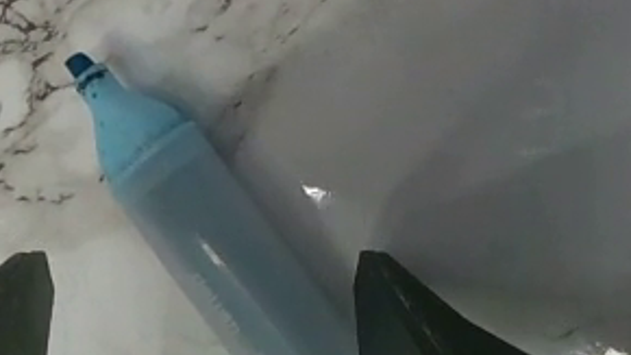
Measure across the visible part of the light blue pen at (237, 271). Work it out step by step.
Real size: about 2.1 cm
Edges: (195, 303), (280, 239)
Size in the image = sqrt((280 - 195)^2 + (303 - 239)^2) = 106 px
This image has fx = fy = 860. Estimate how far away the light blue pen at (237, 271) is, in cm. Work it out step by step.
Depth = focal length * real size / size in the image = 860 * 2.1 / 106 = 17.0 cm
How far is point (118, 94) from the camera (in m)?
0.165
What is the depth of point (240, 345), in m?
0.166
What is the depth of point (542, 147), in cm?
13.0
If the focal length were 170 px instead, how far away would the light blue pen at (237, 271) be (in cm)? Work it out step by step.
Depth = focal length * real size / size in the image = 170 * 2.1 / 106 = 3.4 cm
